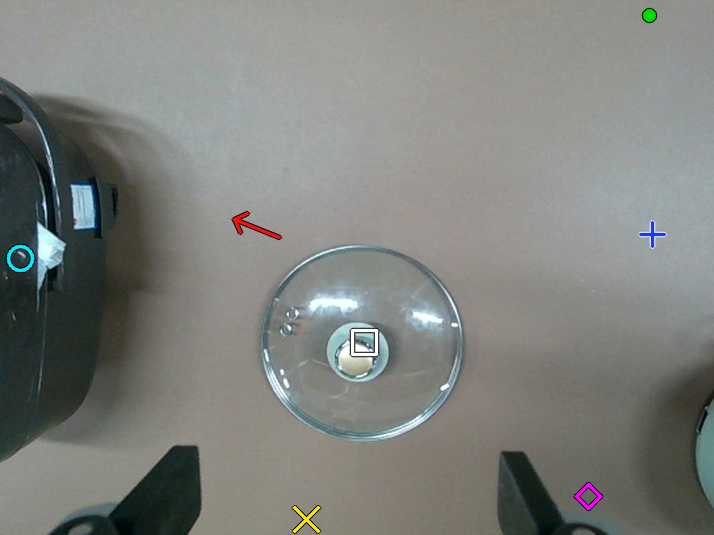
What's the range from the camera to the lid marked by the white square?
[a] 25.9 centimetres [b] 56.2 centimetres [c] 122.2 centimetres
[b]
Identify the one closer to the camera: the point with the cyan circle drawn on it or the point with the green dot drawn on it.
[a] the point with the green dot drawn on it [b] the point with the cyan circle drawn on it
[b]
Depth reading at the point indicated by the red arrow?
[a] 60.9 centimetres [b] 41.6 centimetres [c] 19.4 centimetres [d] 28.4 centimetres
[a]
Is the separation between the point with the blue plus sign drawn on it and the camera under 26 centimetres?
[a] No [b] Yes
[a]
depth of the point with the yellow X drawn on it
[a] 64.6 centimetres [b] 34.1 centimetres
[a]
